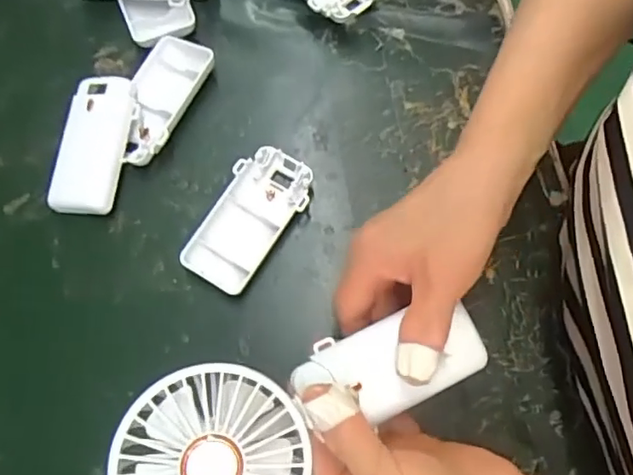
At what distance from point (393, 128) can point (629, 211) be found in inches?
7.06

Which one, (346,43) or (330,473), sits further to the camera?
(346,43)

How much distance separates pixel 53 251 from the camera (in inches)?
14.50

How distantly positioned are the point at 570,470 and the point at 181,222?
0.918 feet

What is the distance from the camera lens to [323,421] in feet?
0.812

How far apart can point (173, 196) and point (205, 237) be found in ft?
0.147

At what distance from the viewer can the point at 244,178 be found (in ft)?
1.200

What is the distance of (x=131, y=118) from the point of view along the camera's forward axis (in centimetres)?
38.1

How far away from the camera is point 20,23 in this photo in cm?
44.1

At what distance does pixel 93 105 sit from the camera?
0.378 meters

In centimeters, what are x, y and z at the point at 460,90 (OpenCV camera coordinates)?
(10.0, -10.2, 39.4)

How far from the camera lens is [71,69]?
42.5 cm

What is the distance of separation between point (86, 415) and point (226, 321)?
97 millimetres

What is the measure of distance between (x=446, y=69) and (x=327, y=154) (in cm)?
10.6

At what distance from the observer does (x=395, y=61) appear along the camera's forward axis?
0.402 meters

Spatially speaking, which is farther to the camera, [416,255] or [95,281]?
[95,281]

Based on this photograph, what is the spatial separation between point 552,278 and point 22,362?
329 millimetres

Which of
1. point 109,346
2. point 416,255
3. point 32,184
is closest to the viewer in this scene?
point 416,255

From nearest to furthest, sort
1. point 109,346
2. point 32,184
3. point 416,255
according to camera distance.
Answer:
point 416,255 < point 109,346 < point 32,184

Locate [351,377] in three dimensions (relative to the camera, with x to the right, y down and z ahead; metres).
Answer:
(0.017, 0.066, 0.264)

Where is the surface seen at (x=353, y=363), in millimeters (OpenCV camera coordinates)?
(18, 60, 267)

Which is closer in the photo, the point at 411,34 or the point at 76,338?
the point at 76,338

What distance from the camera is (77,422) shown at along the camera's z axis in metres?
0.335
